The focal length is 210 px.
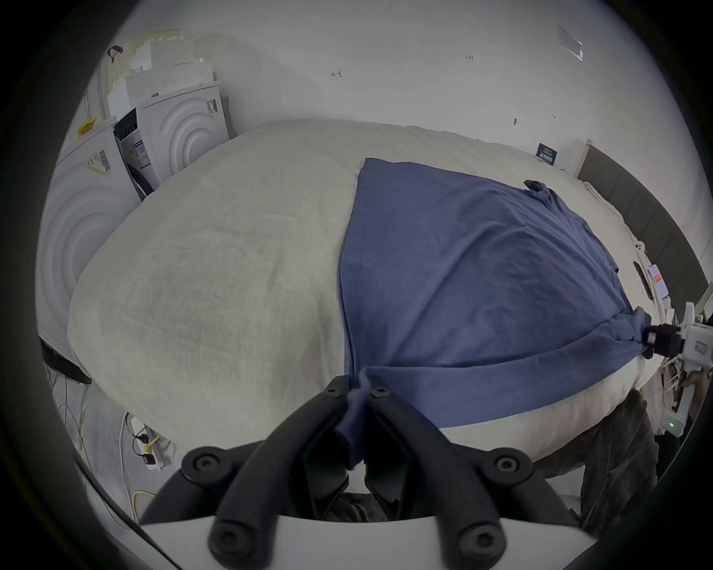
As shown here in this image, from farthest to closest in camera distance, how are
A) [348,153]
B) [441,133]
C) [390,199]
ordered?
1. [441,133]
2. [348,153]
3. [390,199]

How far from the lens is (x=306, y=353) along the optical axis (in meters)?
0.164

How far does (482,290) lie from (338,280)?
0.154m

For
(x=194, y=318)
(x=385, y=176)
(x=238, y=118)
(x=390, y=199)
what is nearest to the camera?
(x=194, y=318)

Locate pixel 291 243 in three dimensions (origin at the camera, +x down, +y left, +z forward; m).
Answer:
(-0.051, 0.078, 0.240)

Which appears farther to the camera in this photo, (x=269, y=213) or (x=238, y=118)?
(x=238, y=118)

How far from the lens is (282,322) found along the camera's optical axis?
18.0 cm

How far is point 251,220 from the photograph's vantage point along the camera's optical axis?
26.9cm

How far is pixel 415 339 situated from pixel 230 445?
17.6cm

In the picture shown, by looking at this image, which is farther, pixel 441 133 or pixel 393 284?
pixel 441 133

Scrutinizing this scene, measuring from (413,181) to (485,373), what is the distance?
0.328 meters

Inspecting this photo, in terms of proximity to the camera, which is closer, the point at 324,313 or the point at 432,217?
the point at 324,313

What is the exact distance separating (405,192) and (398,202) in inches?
1.40

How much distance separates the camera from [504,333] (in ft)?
0.558

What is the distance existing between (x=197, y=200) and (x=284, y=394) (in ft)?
1.327

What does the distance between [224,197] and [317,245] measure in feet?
0.803

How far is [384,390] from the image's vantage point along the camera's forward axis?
9.1cm

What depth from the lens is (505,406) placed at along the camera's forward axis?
13.4 centimetres

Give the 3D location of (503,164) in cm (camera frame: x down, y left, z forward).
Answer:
(-40.6, -49.0, 51.6)

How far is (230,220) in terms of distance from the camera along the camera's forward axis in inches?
10.72

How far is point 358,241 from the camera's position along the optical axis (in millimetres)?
242

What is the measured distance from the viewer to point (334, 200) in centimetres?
29.7

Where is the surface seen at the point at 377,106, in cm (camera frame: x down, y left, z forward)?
(-89.8, -10.2, 80.0)
